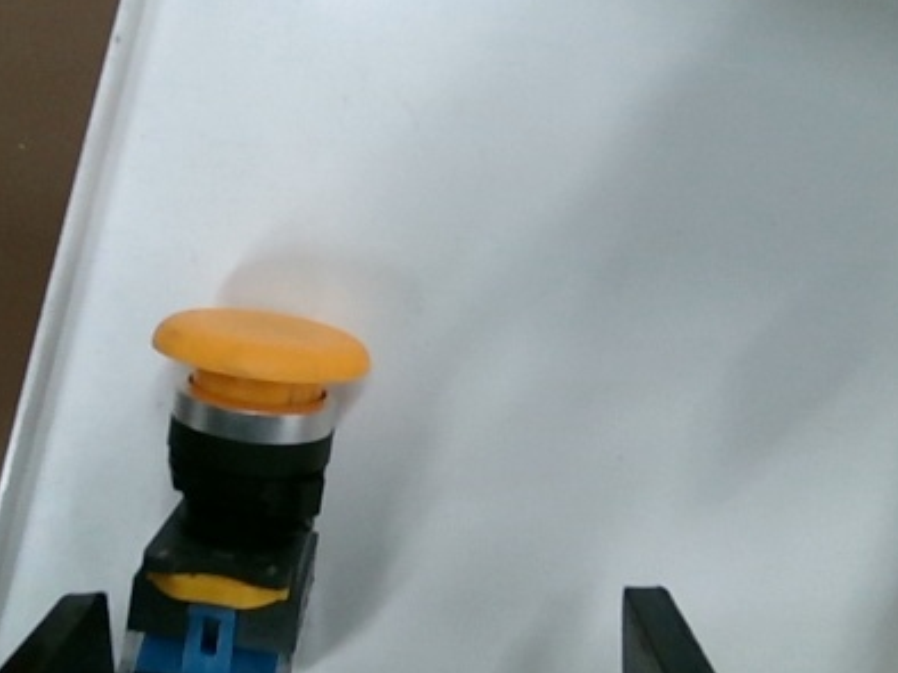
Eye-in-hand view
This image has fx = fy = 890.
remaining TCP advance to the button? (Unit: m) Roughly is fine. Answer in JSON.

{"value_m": 0.08}

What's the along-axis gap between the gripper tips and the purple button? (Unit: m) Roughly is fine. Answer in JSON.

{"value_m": null}

